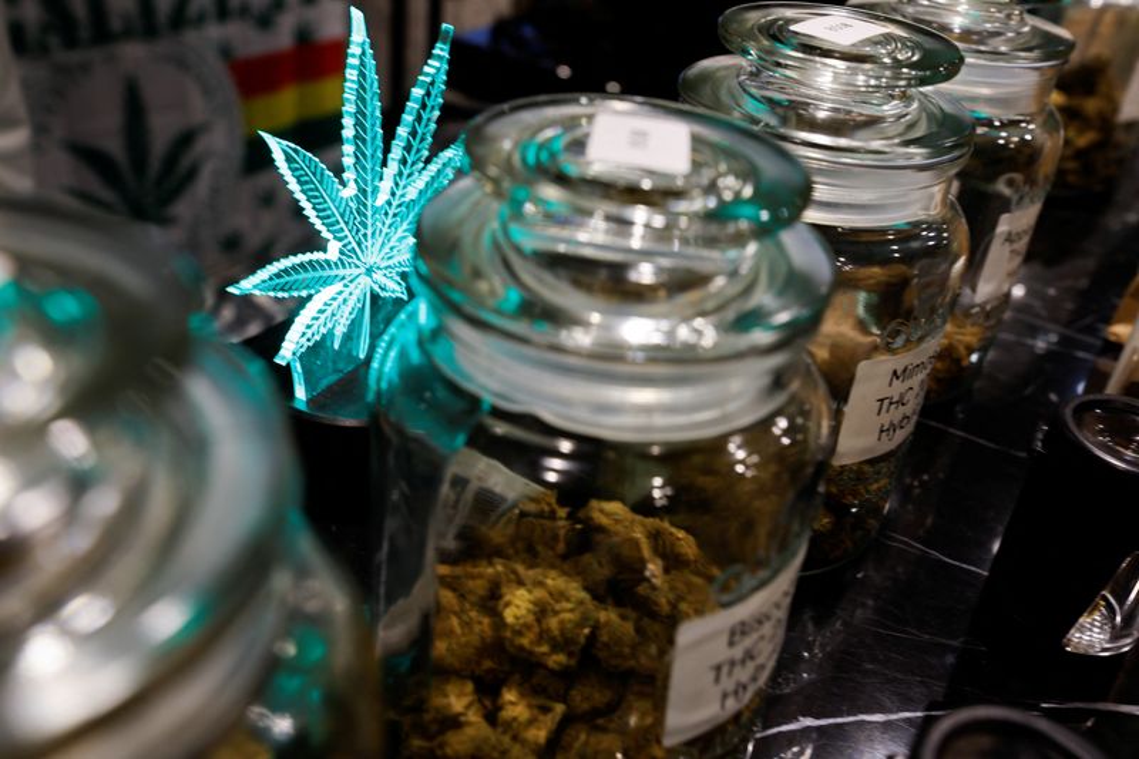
Prompt: Quick check: width of the glass jar lid at column 621, row 267 (mm)? Format: JSON
Response: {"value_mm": 105}

Prompt: Work out how long the illuminated leaf lamp is. Give it in mm. Format: JSON
Response: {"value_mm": 142}

Prompt: Need the closer of the glass jar lid at column 621, row 267 and the illuminated leaf lamp to the camera. Format: JSON
Response: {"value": "glass jar lid"}

Prompt: Could you tell me how long the jar price tag at column 726, row 658 is in the real world (mm)? Format: JSON
Response: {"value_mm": 66}

Prompt: Estimate how far from the lens the jar price tag at column 726, row 658 is. Give it in mm. Format: JSON
Response: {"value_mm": 446}

